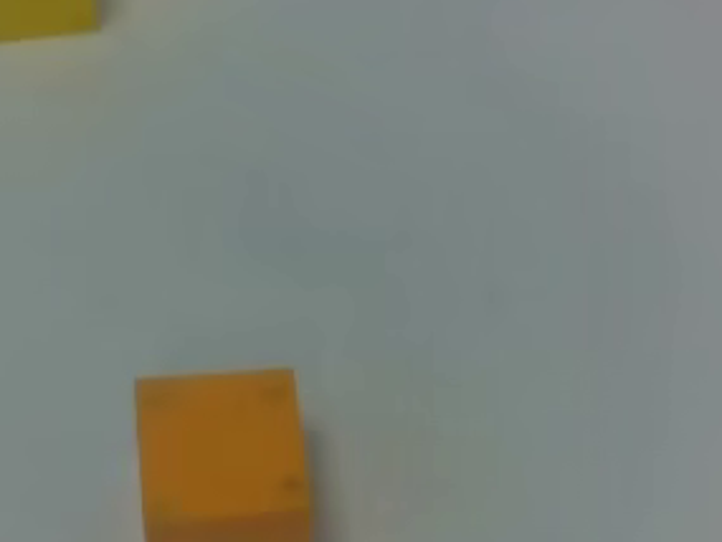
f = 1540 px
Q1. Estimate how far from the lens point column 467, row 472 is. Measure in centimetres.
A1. About 40.6 centimetres.

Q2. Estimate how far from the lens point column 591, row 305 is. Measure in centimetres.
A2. About 44.6 centimetres.

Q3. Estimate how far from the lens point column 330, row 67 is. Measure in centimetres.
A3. About 49.8 centimetres.

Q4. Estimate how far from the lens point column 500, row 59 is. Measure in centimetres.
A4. About 50.7 centimetres.

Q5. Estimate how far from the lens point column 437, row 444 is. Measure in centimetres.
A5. About 41.0 centimetres.

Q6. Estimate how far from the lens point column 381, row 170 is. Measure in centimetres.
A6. About 47.1 centimetres.

